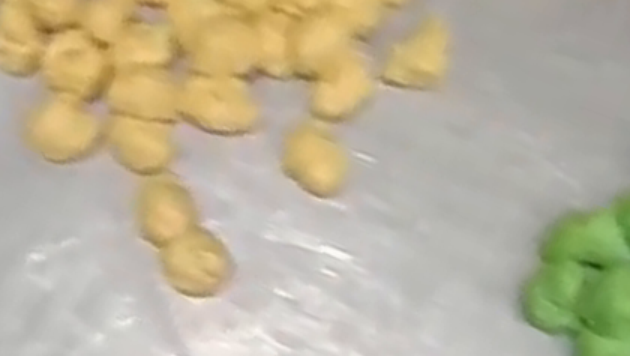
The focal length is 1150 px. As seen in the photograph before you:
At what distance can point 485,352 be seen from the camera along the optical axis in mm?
537

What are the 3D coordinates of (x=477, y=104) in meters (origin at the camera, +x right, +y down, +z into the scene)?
(0.082, -0.037, 0.583)

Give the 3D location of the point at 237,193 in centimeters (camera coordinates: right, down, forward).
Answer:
(-3.8, 0.7, 56.0)

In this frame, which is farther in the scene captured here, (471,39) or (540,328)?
(471,39)

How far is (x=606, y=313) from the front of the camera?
0.508 metres

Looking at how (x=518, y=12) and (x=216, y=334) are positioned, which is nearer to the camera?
(x=216, y=334)

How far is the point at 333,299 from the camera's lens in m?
0.545

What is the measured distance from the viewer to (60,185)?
551 millimetres

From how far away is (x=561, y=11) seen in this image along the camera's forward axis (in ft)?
1.945

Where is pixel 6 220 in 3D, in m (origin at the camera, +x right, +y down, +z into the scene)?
(-0.146, 0.020, 0.544)

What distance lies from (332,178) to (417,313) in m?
0.076

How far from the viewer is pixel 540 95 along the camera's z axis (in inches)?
23.00

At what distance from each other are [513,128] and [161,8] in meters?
0.187

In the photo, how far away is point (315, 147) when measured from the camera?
55.4 centimetres

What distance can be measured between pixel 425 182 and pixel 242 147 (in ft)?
0.297

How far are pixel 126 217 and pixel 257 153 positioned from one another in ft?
0.231

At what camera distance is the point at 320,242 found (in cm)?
55.3

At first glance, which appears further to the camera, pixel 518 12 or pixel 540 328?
pixel 518 12

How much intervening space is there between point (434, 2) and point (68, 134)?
19.6 centimetres

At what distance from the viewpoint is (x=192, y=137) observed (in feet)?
1.845

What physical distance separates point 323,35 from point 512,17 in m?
0.102
